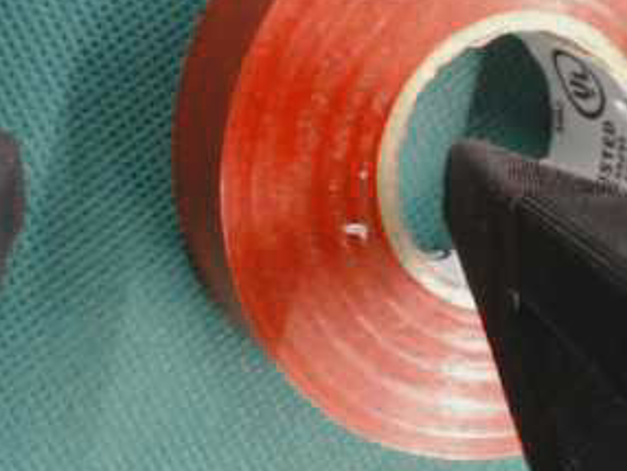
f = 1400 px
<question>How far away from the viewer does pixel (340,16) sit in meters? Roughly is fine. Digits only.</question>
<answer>0.15</answer>
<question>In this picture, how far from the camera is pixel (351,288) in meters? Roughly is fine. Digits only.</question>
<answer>0.16</answer>
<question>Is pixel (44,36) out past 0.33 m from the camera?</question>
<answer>nope</answer>
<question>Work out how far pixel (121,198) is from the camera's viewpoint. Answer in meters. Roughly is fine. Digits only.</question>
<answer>0.16</answer>
